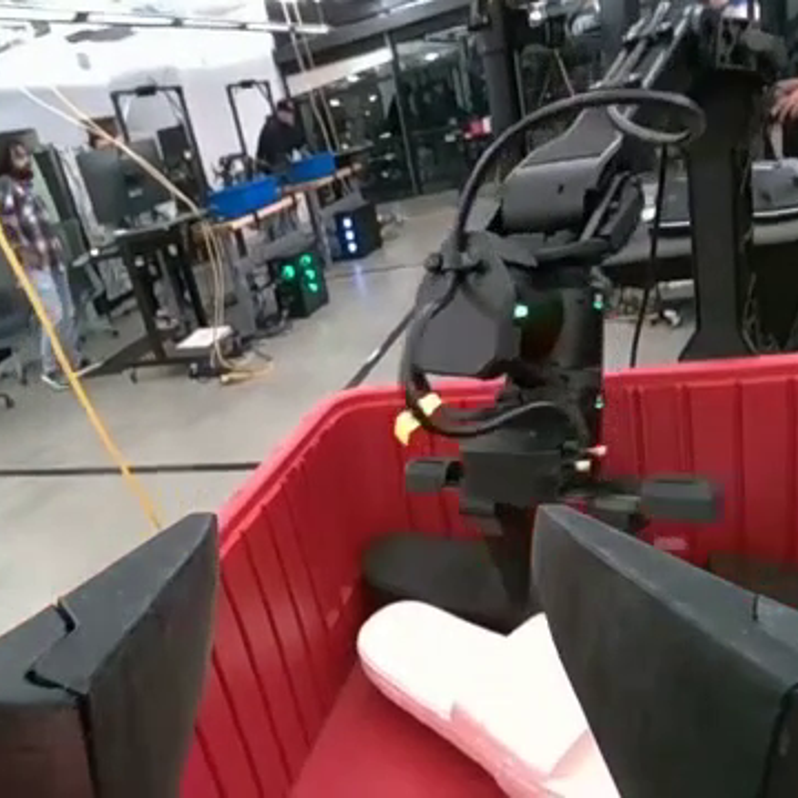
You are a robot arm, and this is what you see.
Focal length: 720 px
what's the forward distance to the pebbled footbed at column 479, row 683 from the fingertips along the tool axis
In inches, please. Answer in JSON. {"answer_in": 10.7}
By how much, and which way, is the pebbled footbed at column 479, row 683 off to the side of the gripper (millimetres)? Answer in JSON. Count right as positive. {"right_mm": 100}
